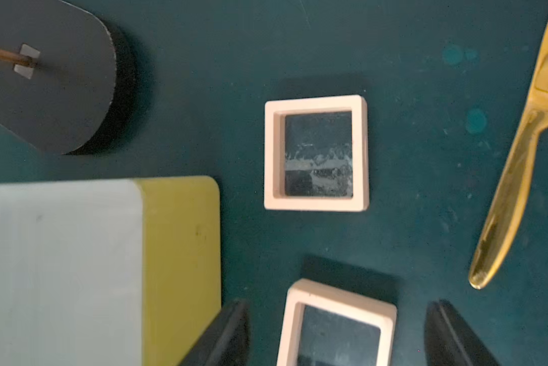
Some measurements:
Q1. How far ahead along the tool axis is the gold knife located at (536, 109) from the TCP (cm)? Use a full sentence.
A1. The remaining forward travel before the fingers are even with the gold knife located at (536, 109) is 13.2 cm.

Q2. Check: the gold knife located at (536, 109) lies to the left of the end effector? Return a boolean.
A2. false

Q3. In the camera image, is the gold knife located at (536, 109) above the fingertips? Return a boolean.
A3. True.

